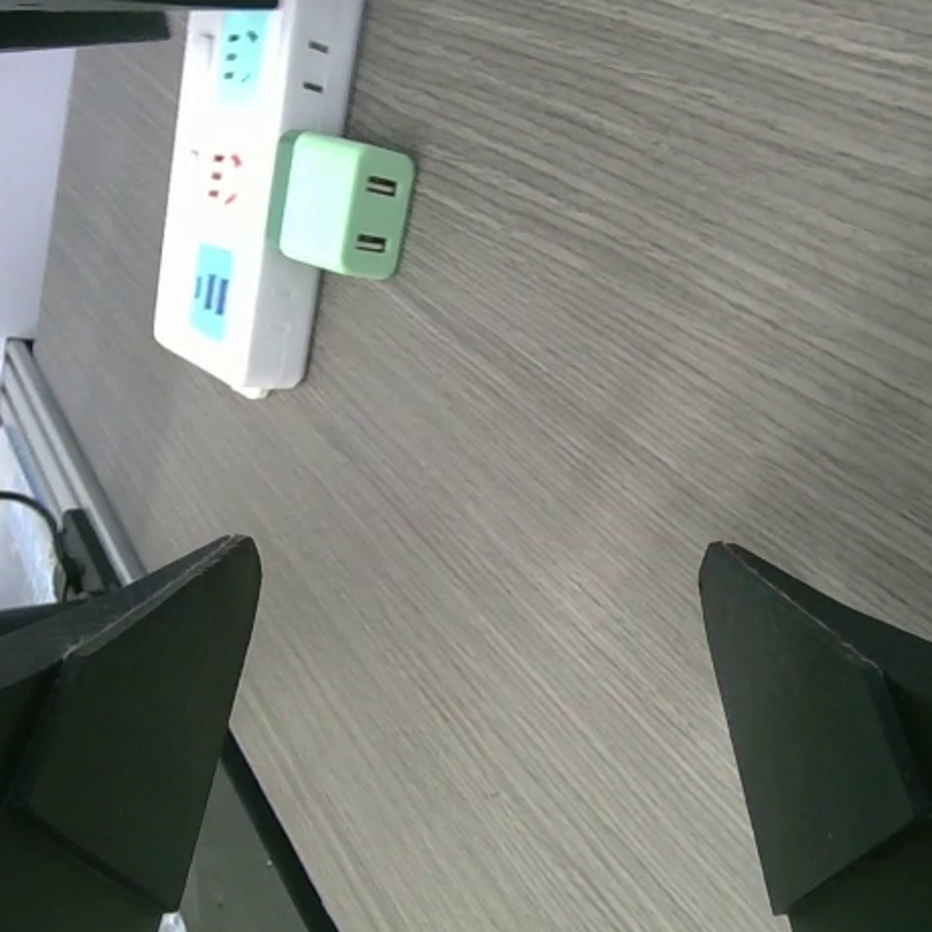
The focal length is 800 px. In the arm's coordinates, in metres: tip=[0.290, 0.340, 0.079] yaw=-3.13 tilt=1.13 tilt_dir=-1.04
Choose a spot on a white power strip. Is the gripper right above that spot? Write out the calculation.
White power strip: pixel (268, 73)
Going straight down, the gripper lands at: (665, 547)
Error right in the image: about -0.129 m
Error up in the image: about 0.152 m
Image right, in the arm's axes = (cos(yaw), sin(yaw)) = (cos(-3.13), sin(-3.13)) = (-1.000, -0.012)
Image up, in the arm's axes = (-sin(yaw), cos(yaw)) = (0.012, -1.000)
Move = error right * image right + error up * image up = -0.129 * (-1.000, -0.012) + 0.152 * (0.012, -1.000) = (0.131, -0.150) m
Goal = tip + move = (0.290, 0.340) + (0.131, -0.150) = (0.421, 0.190) m
Length of the move = sqrt(0.131^2 + (-0.150)^2) = 0.199 m
Lined up (within 0.02 m)? 0.199 >= 0.02, so no
